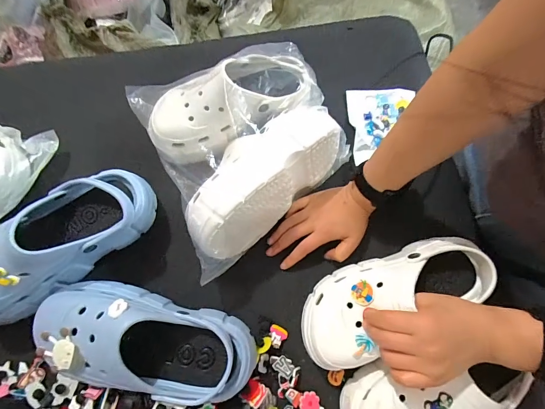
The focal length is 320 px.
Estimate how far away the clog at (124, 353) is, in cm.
38.0
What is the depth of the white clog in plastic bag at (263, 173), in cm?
44.1
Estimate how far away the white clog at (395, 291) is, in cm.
39.0
